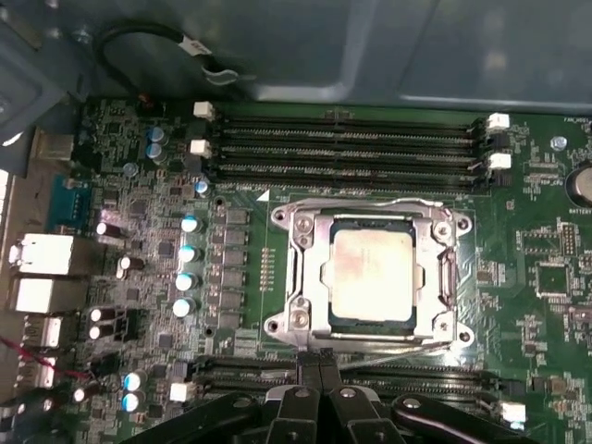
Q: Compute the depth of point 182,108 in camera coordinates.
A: approx. 20.1 centimetres
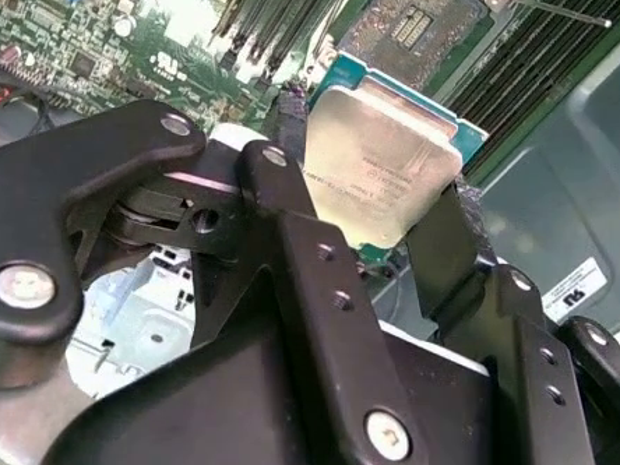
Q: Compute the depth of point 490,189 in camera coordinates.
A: approx. 31.3 centimetres
